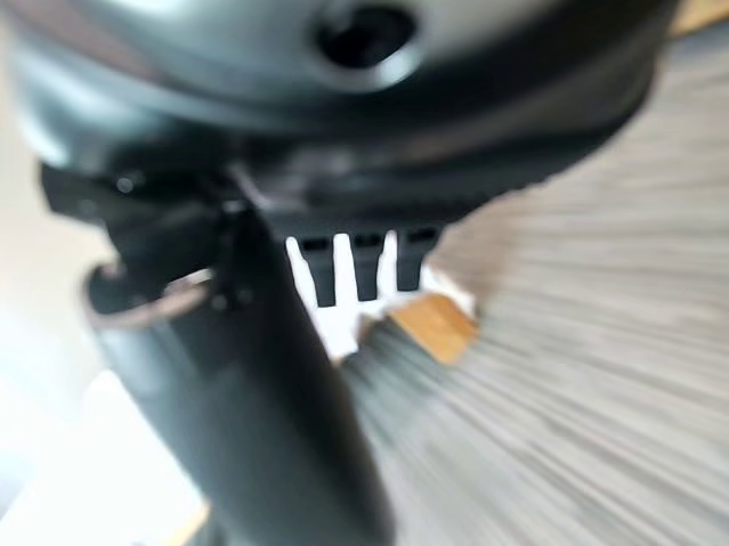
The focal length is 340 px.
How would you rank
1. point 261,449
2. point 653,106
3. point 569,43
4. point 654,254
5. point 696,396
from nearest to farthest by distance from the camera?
point 569,43
point 261,449
point 696,396
point 654,254
point 653,106

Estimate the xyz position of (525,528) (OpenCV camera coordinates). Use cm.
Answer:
(29.1, 46.3, 60.9)

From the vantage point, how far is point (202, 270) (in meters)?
0.06

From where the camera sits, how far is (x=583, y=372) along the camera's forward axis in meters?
0.72

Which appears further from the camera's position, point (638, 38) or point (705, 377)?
point (705, 377)

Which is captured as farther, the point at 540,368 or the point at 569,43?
the point at 540,368

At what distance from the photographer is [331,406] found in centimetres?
7.5

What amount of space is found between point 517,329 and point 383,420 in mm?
488

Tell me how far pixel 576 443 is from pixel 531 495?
0.427 feet

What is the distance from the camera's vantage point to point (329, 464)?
7.4cm

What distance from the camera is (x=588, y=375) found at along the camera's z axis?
71.2 cm

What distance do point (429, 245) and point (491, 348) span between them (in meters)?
0.91

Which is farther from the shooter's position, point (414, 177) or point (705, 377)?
point (705, 377)

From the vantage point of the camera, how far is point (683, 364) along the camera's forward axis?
602mm

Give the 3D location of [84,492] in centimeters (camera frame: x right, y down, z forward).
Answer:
(-65.7, 51.8, 78.5)

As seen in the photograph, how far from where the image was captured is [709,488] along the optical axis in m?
0.47

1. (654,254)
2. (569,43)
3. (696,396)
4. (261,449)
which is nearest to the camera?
(569,43)

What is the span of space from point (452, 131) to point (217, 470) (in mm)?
73

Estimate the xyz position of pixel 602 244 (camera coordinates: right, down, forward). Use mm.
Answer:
(621, -74, 903)

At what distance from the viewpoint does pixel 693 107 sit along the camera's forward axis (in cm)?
97.0

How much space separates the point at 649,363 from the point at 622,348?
2.27 inches

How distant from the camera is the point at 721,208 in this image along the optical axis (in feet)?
2.40

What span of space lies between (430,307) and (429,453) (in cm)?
37.1
